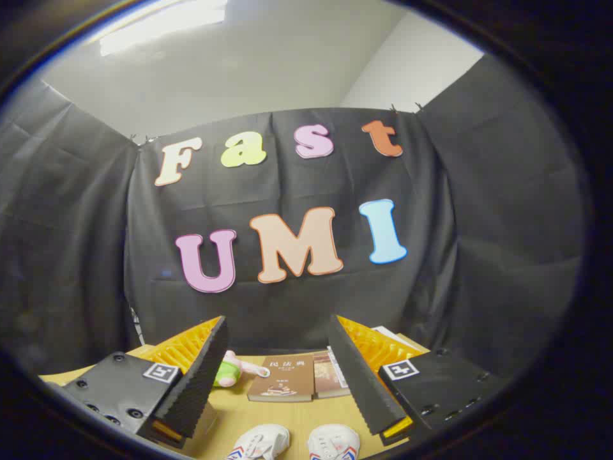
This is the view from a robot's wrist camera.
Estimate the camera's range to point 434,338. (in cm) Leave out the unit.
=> 71
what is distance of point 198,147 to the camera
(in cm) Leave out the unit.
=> 101
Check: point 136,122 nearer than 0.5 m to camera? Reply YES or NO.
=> NO
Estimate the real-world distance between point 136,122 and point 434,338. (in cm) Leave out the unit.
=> 226
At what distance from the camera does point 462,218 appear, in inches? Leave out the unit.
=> 30
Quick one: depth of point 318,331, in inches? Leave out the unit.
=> 31
